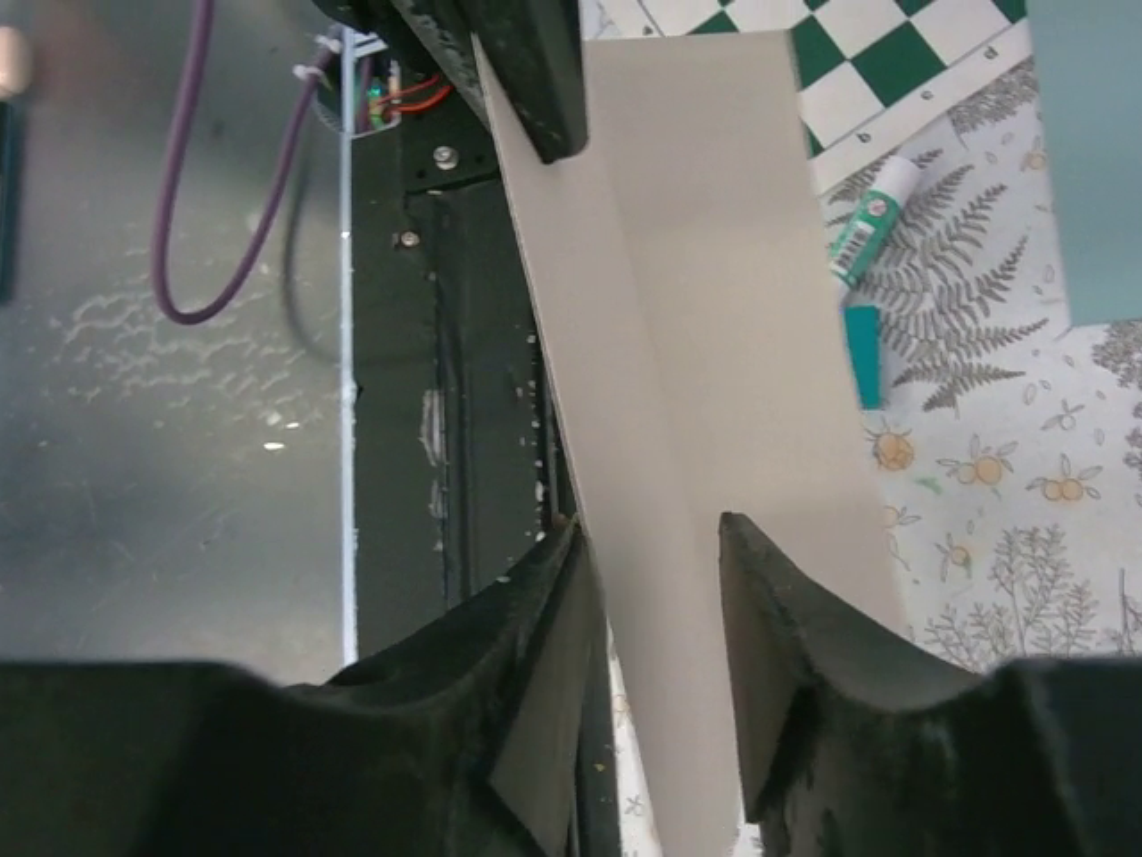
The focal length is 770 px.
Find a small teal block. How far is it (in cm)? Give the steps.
Location: (866, 313)
Edge pixels: (861, 308), (865, 408)
Size in pixels = sqrt((865 - 861)^2 + (408 - 308)^2) = 100 px
True size ≈ 5.0 cm
Distance = focal length * true size / size in pixels = 770 * 5.0 / 100 = 38.5 cm
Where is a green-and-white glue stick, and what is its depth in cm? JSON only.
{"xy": [896, 179], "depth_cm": 38.4}
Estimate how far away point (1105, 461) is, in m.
0.35
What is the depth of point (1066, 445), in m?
0.36
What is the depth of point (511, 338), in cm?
44.5
